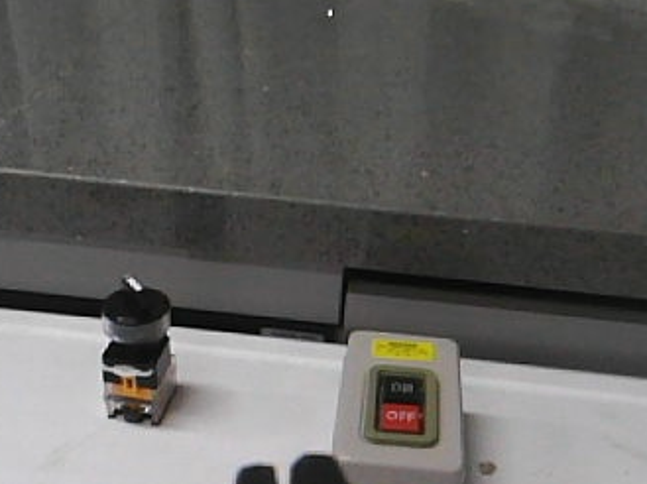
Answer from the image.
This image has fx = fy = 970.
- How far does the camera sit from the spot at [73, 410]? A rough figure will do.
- From where the picture was taken, the spot at [73, 410] is about 20 in away.
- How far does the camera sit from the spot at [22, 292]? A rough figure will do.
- From where the picture was taken, the spot at [22, 292] is about 23 in away.
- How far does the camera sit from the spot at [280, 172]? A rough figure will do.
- From where the picture was taken, the spot at [280, 172] is about 22 in away.
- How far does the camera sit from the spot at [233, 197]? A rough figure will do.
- From where the picture was taken, the spot at [233, 197] is about 21 in away.
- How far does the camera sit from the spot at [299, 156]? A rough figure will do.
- From where the picture was taken, the spot at [299, 156] is about 23 in away.
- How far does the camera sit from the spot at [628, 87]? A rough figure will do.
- From where the picture was taken, the spot at [628, 87] is about 28 in away.
